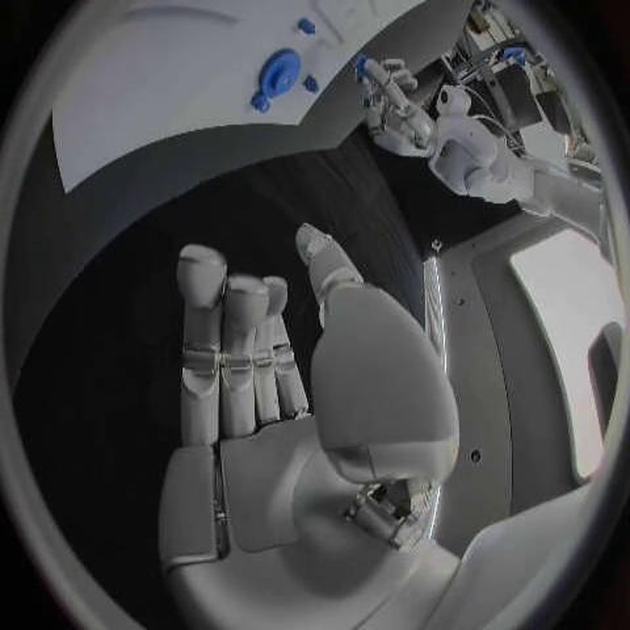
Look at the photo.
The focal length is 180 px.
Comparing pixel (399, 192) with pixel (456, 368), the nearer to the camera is pixel (456, 368).
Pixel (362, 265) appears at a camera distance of 1.19 meters.
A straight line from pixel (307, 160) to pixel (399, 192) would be 1.89 meters long.
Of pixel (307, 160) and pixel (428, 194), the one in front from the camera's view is pixel (307, 160).
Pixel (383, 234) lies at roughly 1.58 meters from the camera.
